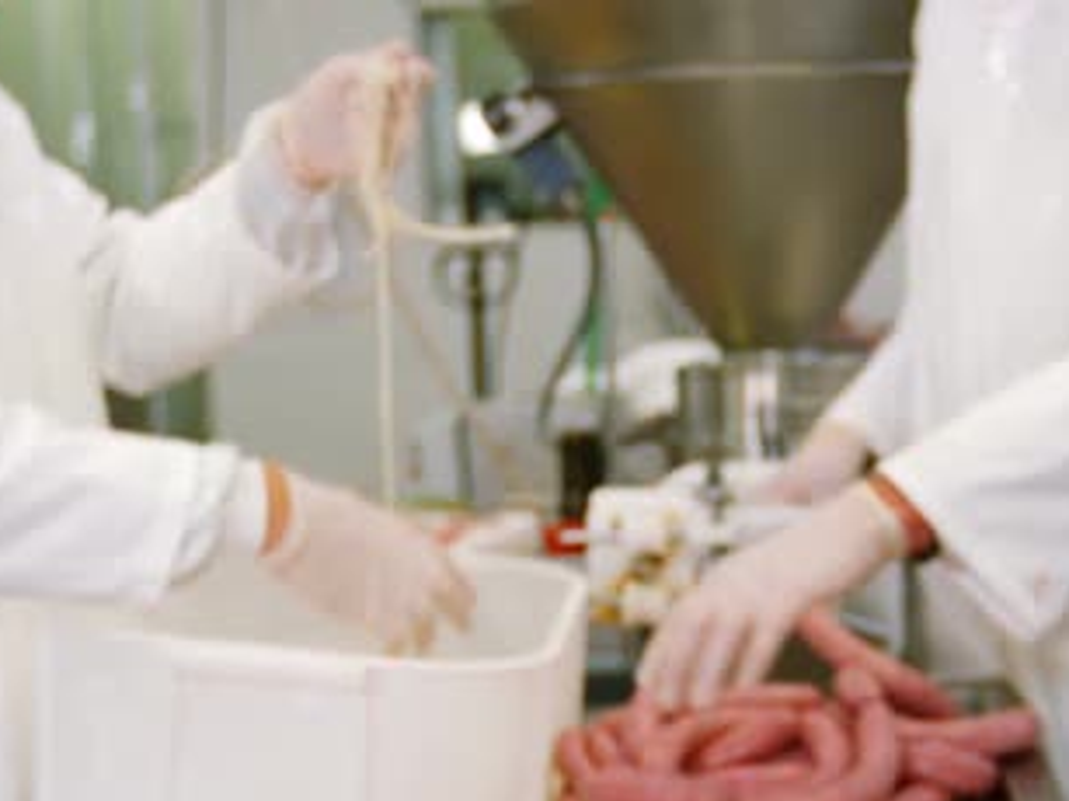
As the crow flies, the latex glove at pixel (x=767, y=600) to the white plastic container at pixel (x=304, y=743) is 0.32 metres.
